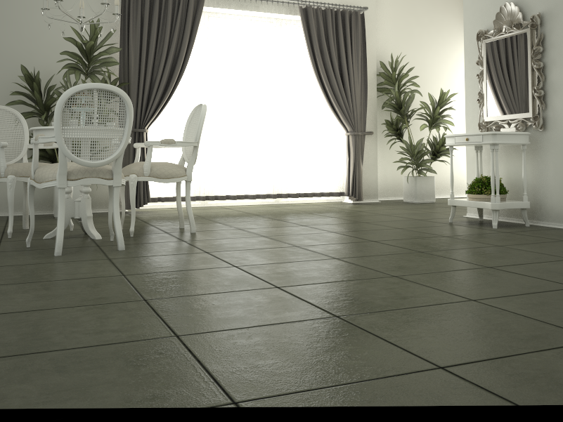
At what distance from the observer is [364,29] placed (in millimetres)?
8136

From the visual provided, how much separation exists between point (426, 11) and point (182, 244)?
21.0ft

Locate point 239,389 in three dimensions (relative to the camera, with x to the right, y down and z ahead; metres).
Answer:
(-0.10, 0.44, 1.61)

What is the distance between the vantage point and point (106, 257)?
3.81 meters

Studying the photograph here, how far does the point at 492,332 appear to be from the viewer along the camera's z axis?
81.9 inches

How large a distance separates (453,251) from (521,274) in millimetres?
817

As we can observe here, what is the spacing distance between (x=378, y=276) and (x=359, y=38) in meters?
5.64

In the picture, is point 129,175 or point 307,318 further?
point 129,175

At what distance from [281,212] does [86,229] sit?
267 centimetres

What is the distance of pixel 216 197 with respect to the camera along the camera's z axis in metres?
7.73

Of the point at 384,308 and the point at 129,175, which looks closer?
the point at 384,308

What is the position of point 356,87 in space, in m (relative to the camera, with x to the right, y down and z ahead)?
(0.99, -1.63, 8.09)

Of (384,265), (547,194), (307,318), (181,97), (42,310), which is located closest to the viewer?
(307,318)

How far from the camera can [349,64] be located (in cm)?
801

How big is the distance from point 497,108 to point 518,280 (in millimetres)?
3115

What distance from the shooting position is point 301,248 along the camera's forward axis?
160 inches

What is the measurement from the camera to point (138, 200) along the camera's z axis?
711cm

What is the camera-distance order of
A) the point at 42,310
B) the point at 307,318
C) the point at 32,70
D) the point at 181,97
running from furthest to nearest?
the point at 181,97 > the point at 32,70 > the point at 42,310 > the point at 307,318

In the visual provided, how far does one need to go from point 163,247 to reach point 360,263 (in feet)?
4.68

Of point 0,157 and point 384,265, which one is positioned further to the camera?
point 0,157

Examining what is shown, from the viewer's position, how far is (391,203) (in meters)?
8.19

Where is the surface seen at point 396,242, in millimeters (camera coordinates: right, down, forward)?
(793, 217, 4333)

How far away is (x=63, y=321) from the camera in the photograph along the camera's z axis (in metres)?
2.30
